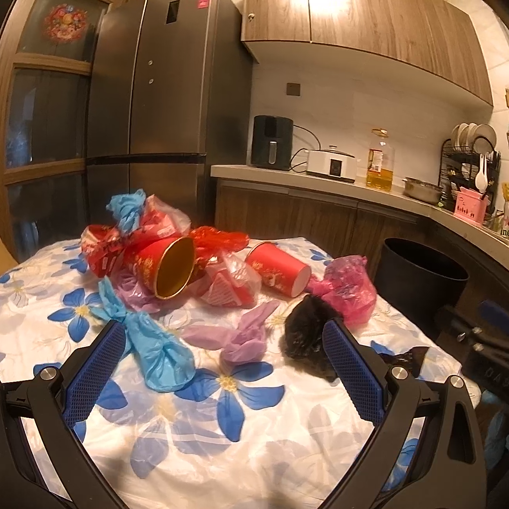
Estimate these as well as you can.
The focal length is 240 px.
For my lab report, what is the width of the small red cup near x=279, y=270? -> Around 5.8 centimeters across.
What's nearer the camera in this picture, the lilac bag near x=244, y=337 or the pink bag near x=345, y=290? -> The lilac bag is closer to the camera.
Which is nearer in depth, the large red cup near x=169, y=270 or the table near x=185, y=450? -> The table is closer.
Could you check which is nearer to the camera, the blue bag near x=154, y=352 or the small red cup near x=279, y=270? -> The blue bag.
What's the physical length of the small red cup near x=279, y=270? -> It's about 10.0 centimeters long.
